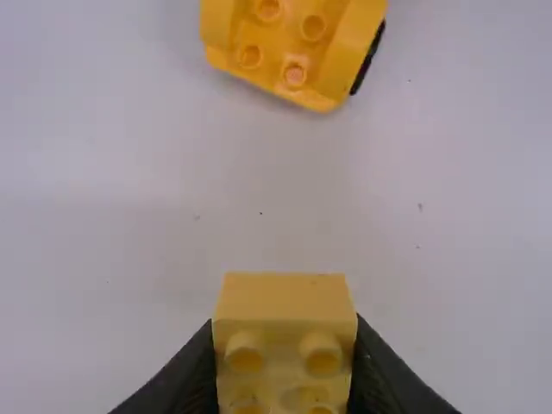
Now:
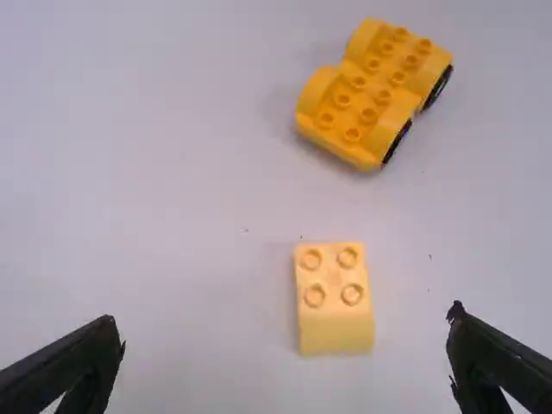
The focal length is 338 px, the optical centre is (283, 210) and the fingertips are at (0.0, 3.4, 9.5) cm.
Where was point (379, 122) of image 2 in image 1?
[335, 40]
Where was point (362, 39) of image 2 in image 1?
out of view
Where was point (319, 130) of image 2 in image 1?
[244, 73]
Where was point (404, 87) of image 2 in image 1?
out of view
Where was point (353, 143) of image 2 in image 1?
[298, 88]
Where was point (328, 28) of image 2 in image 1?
out of view
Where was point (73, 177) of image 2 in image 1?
out of view
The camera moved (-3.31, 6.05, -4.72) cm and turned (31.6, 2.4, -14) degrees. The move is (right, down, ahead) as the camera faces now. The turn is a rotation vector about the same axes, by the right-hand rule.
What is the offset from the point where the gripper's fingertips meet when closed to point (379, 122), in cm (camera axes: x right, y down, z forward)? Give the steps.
Match in image 1: (335, 40)
Lens distortion: small
Corrected for the turn = (335, 40) rotated by (-31.6, -2.4, 14) degrees = (330, 252)
Parallax in y = 252 − 122 = 130 px
Pixels from centre = 252 − 210 = 42 px
Depth = (focal length × move down − pixels from centre × move ahead) / parallax = (338 × 6.05 − 42 × (-4.72)) / 130 = (2044.9 − (-198.24)) / 130 = 2243.14 / 130 = 17.3 cm
Right of the camera = (x − centre x) × depth / focal length = (379 − 283) × 17.3 / 338 = 4.9 cm
Down from the camera = (y − centre y) × depth / focal length = (122 − 210) × 17.3 / 338 = -4.5 cm
Offset = (right, down, depth) − fingertips = (4.9, -4.5, 17.3) − (0.0, 3.4, 9.5) = (4.9, -7.9, 7.8) cm
Between the fingers? no
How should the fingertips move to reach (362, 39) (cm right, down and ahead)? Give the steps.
Match in image 1: out of view, so can't triangulate
Estimated depth ≈ 19.2 cm
Right of the camera = (x − centre x) × depth / focal length = (362 − 283) × 19.2 / 338 = 4.5 cm
Down from the camera = (y − centre y) × depth / focal length = (39 − 210) × 19.2 / 338 = -9.7 cm
Offset = (right, down, depth) − fingertips = (4.5, -9.7, 19.2) − (0.0, 3.4, 9.5) = (4.5, -13.1, 9.7) cm
Between the fingers? no
